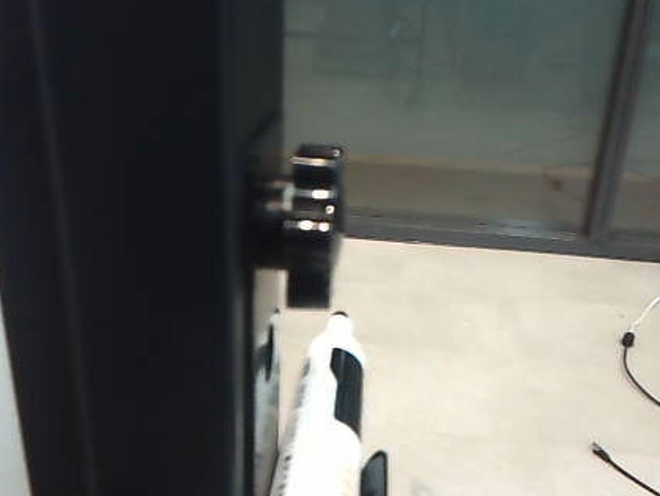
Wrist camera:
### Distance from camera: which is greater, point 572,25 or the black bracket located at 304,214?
point 572,25

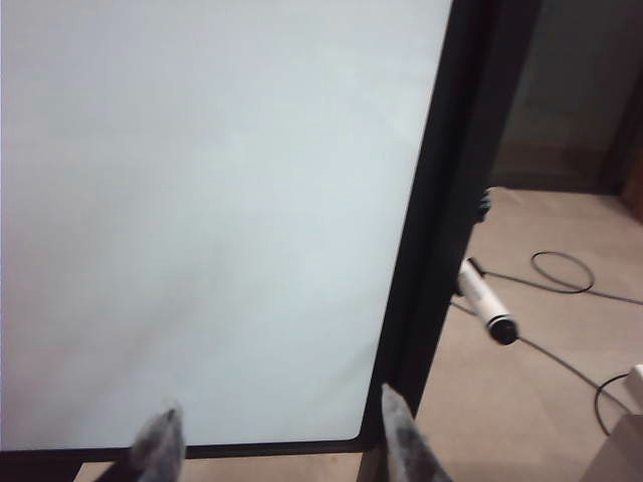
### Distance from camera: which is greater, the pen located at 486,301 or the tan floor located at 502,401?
tan floor

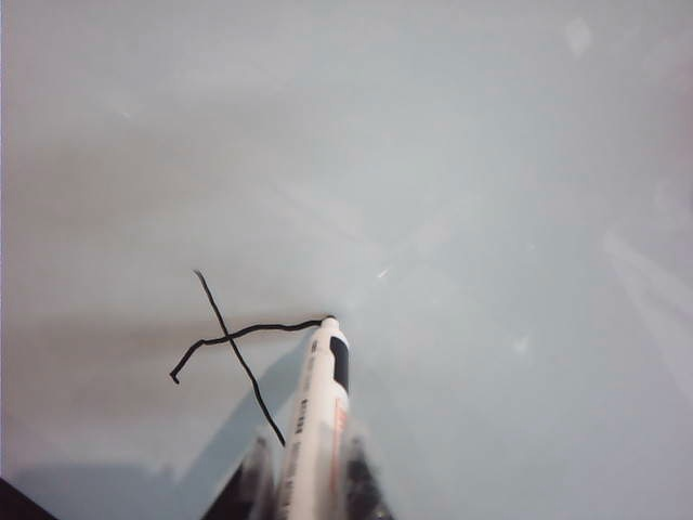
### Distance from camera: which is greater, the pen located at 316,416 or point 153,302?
point 153,302

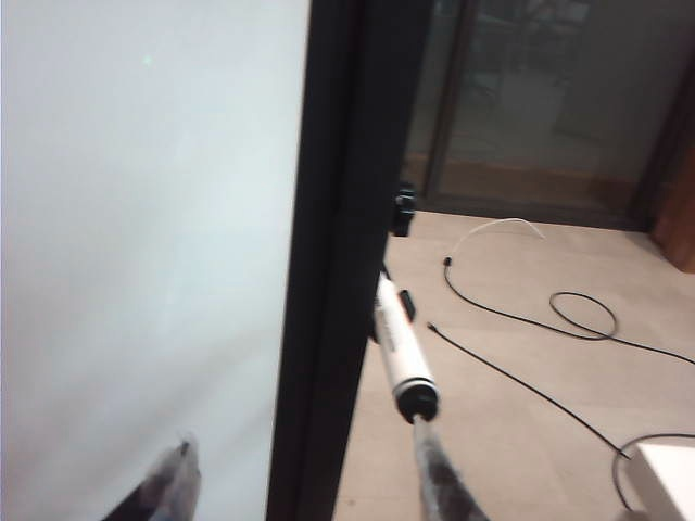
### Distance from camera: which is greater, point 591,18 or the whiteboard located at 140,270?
point 591,18

